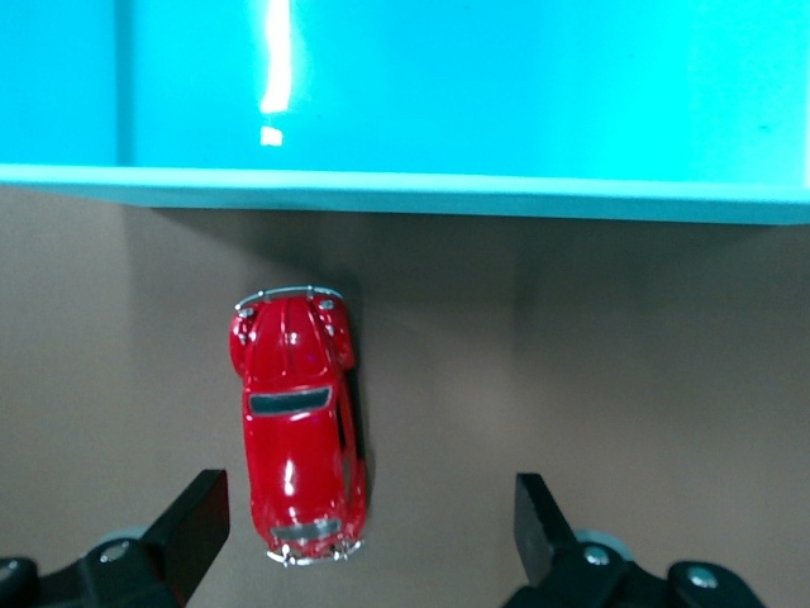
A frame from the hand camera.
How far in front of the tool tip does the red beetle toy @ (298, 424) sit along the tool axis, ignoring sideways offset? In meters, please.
0.021 meters or so.
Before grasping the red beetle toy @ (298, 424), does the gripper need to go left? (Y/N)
Y
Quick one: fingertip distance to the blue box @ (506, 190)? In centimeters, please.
Distance is 10.6 centimeters.
